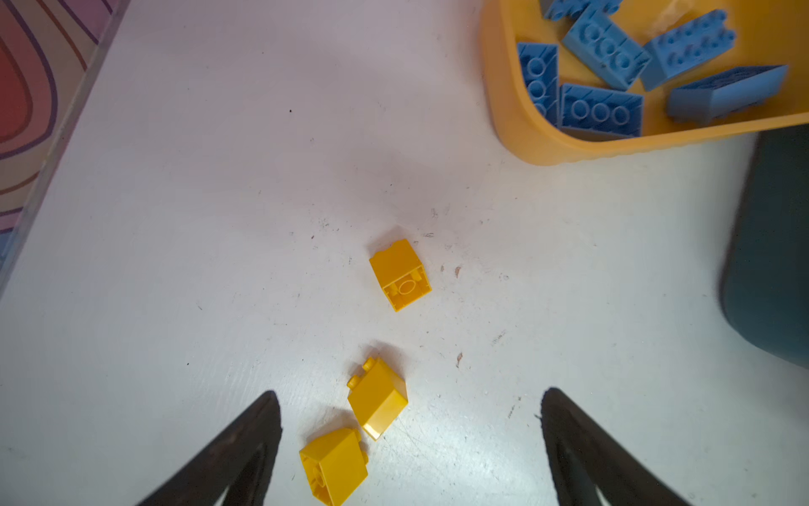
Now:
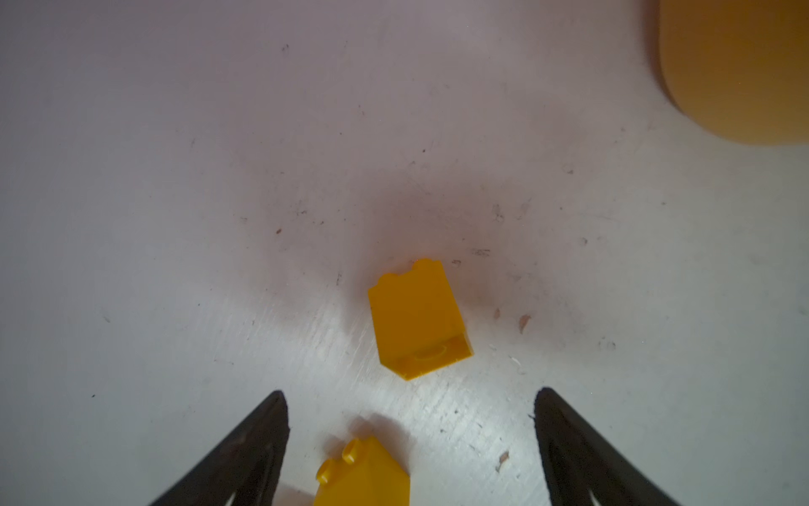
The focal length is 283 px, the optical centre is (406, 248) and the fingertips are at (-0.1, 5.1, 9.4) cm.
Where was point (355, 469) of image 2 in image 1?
[371, 369]
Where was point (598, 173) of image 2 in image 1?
[481, 187]
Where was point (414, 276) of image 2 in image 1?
[394, 248]
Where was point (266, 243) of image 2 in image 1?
[306, 244]
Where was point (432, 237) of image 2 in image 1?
[401, 229]
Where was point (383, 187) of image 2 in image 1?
[371, 206]
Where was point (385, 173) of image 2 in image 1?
[371, 199]
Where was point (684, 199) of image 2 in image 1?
[525, 195]
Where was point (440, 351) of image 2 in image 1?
[413, 286]
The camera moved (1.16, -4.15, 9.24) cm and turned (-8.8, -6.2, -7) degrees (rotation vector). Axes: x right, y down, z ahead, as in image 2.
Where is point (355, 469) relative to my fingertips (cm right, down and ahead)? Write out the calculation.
Same point in image 1: (371, 369)
Lens distortion: small
Corrected for the turn = (371, 369) rotated by (8.8, 6.2, 7) degrees = (392, 317)
Parallax in y = 317 − 469 = -152 px
Pixels from centre = 317 − 248 = 69 px
Depth = (focal length × move down − pixels from centre × move ahead) ÷ parallax = (283 × (-4.15) − 69 × 9.24) ÷ (-152) = (-1174.45 − 637.56) ÷ (-152) = -1812.01 ÷ (-152) = 11.9 cm
Right of the camera ≈ -2.2 cm
Down from the camera ≈ 8.7 cm
From the fingertips = (right, down, depth) − fingertips = (-2.2, 8.7, 11.9) − (-0.1, 5.1, 9.4) = (-2.1, 3.6, 2.5) cm
Between the fingers? no
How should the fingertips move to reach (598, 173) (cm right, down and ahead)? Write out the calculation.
Same point in image 1: (481, 187)
Lens distortion: small
Corrected for the turn = (481, 187) rotated by (8.8, 6.2, 7) degrees = (530, 149)
Parallax in x = 530 − 598 = -68 px
Pixels from centre = 530 − 406 = 124 px
Depth = (focal length × move right − pixels from centre × move ahead) ÷ parallax = (283 × 1.16 − 124 × 9.24) ÷ (-68) = (328.28 − 1145.76) ÷ (-68) = -817.48 ÷ (-68) = 12.0 cm
Right of the camera ≈ 8.1 cm
Down from the camera ≈ -3.0 cm
From the fingertips = (right, down, depth) − fingertips = (8.1, -3.0, 12.0) − (-0.1, 5.1, 9.4) = (8.2, -8.1, 2.6) cm
Between the fingers? no
